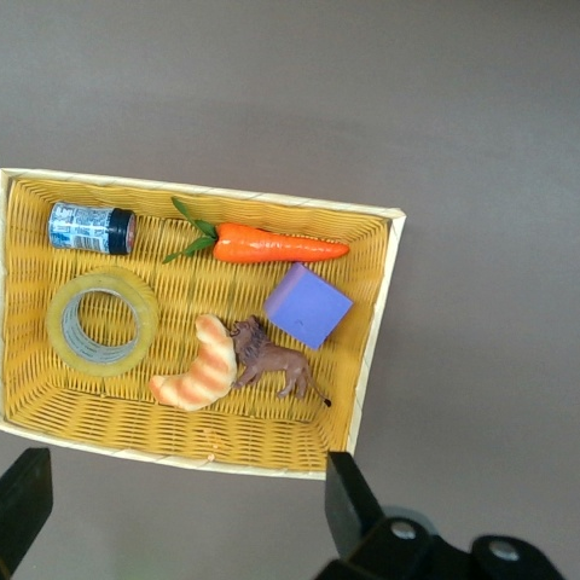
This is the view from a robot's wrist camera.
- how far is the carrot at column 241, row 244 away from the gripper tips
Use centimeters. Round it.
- 34 cm.
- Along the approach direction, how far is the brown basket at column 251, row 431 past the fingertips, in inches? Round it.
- 14 in from the fingertips.
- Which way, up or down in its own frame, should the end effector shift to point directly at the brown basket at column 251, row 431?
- The gripper should go down.
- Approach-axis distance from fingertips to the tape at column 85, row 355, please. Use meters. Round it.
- 0.33 m more.
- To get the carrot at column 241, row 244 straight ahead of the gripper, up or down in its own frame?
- The gripper should go up.
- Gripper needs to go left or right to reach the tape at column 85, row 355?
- Should be left.
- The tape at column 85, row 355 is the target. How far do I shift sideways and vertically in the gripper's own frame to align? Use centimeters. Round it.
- Move 13 cm left and 5 cm down.
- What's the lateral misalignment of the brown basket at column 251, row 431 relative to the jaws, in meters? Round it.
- Looks like 0.05 m right.
